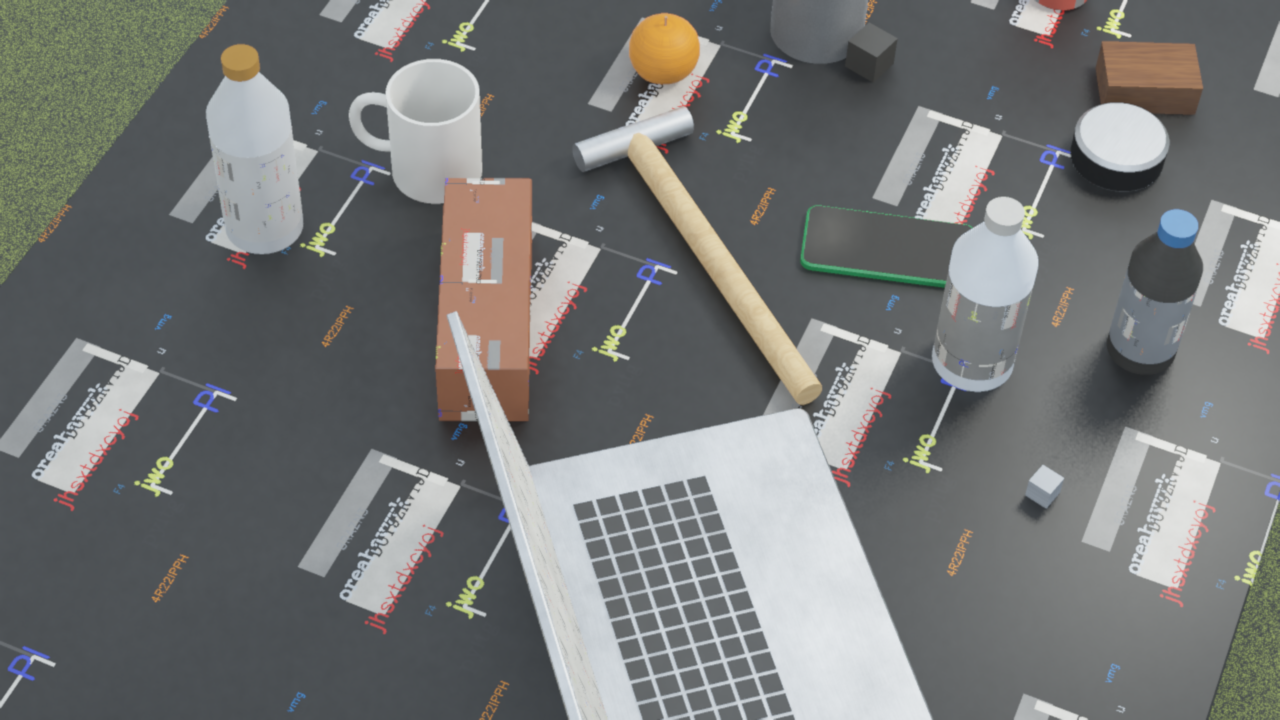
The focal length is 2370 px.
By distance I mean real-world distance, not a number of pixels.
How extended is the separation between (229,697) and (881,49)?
86.4cm

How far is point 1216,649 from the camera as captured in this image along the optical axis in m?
1.847

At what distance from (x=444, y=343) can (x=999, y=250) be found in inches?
17.79

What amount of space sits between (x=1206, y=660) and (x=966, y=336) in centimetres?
32.3

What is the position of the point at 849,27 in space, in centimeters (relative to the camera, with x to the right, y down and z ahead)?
(19.5, -31.0, 221.0)

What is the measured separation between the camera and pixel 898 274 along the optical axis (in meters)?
2.066

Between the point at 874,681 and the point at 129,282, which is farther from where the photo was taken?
the point at 129,282

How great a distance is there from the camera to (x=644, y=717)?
1782 mm

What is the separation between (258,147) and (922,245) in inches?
22.92

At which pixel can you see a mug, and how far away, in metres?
(427, 143), 2.053 metres

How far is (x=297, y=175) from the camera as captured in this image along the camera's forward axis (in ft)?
6.737

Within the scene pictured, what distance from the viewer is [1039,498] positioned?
1.923m

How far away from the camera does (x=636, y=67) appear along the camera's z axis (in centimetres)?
218.8

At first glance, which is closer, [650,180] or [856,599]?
[856,599]

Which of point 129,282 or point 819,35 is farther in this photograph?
point 819,35

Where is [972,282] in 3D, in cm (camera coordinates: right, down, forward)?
(26.6, -6.2, 189.9)

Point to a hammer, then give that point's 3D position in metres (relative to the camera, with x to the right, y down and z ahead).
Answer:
[700, 236], at (0.053, -0.107, 2.065)

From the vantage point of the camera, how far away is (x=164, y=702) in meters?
1.793

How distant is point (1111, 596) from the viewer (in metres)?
1.875
